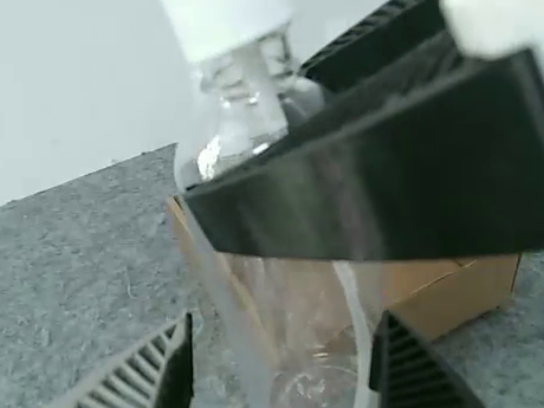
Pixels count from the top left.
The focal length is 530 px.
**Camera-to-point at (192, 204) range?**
96 mm

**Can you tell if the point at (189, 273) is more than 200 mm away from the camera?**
yes

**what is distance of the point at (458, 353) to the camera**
258 mm

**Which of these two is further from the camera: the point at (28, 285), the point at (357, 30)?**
the point at (28, 285)

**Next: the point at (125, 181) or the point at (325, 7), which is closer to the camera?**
the point at (125, 181)

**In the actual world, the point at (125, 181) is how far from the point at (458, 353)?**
279 mm

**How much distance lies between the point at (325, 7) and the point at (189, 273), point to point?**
296 mm

